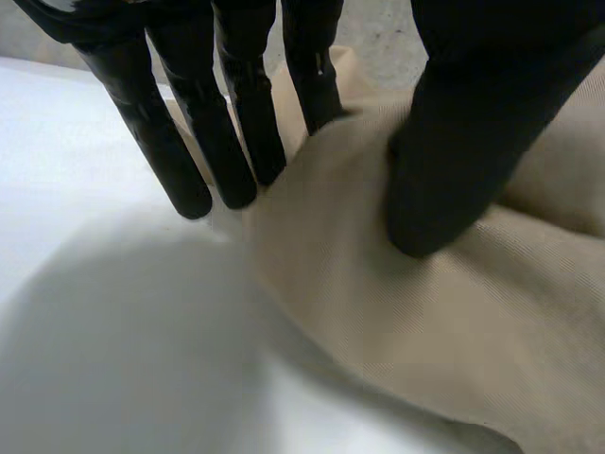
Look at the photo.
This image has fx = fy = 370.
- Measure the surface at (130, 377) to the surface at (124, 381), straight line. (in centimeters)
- 0.4 cm.
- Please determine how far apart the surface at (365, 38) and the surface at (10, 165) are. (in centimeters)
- 59.2 cm.
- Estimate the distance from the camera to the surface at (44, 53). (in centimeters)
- 63.8 cm.
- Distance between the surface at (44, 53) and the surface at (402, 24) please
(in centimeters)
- 63.5 cm.
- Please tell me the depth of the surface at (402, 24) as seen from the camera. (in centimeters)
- 67.6 cm.
